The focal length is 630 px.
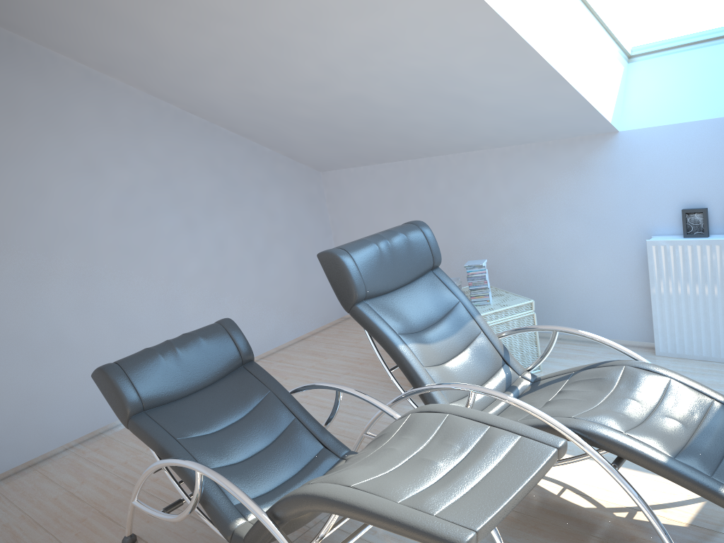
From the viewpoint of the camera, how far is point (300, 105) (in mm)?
4546

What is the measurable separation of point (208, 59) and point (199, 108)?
95cm

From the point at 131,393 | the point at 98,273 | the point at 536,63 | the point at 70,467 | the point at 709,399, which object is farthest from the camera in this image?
the point at 98,273

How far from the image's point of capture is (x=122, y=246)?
468cm

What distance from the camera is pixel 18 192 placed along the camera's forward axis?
416cm

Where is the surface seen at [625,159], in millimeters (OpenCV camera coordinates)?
(1733, -737, 4125)

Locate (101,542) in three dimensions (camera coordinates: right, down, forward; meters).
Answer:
(-1.32, 1.38, 3.19)

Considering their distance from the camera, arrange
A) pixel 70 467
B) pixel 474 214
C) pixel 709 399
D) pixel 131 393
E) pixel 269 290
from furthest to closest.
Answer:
pixel 269 290 → pixel 474 214 → pixel 70 467 → pixel 131 393 → pixel 709 399

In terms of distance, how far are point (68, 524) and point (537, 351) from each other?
3030 mm

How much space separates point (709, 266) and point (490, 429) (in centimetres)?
244

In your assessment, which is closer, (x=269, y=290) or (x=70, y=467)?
(x=70, y=467)

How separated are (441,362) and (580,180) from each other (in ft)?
6.59

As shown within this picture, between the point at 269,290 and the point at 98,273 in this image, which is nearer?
the point at 98,273

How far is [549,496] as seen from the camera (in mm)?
2906

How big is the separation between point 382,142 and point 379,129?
266 millimetres

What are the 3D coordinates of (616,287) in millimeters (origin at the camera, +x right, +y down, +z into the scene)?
(1784, 112, 4401)

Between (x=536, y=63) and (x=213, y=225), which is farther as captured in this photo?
(x=213, y=225)

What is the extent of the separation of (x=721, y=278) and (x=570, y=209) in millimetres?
1075

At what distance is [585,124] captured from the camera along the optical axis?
4.08m

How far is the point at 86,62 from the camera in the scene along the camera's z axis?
440cm

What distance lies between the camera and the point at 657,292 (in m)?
4.09

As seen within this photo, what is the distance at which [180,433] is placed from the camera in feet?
9.07

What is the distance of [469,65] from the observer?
3.57m
